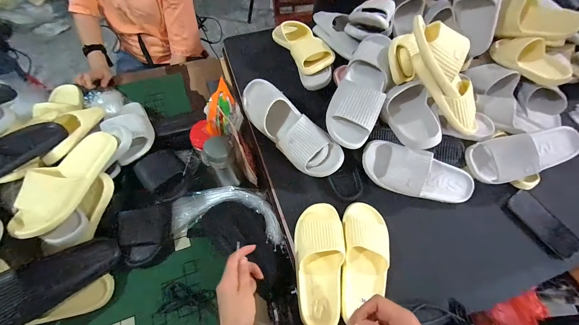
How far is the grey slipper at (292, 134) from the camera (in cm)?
62.6
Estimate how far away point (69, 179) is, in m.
0.524
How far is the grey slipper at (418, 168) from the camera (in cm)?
59.4
